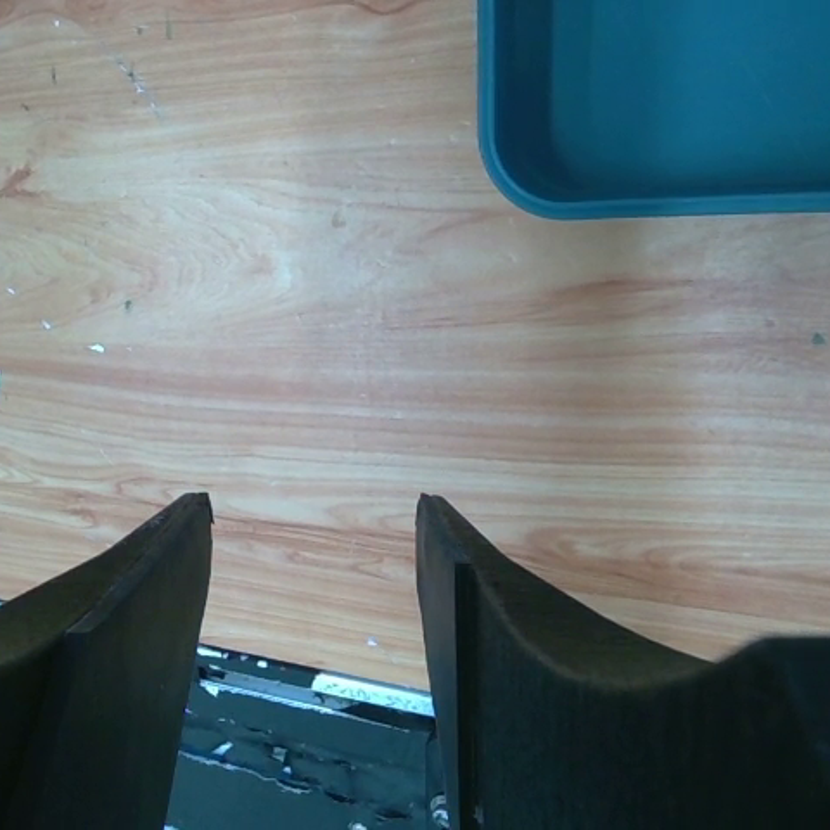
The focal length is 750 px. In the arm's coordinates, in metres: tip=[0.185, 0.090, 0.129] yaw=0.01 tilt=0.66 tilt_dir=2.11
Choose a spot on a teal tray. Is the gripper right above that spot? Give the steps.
Teal tray: pixel (670, 108)
Spot straight below the gripper: (450, 371)
Error right in the picture ≈ 0.060 m
Error up in the picture ≈ 0.081 m
Picture right, in the arm's axes = (cos(yaw), sin(yaw)) = (cos(0.01), sin(0.01)) = (1.000, 0.010)
Picture up, in the arm's axes = (-sin(yaw), cos(yaw)) = (-0.010, 1.000)
Move = error right * picture right + error up * picture up = 0.060 * (1.000, 0.010) + 0.081 * (-0.010, 1.000) = (0.059, 0.082) m
New position = tip + move = (0.185, 0.090) + (0.059, 0.082) = (0.244, 0.172) m
Distance to move = sqrt(0.059^2 + 0.082^2) = 0.101 m
Lined up (within 0.02 m)? 0.101 >= 0.02, so no
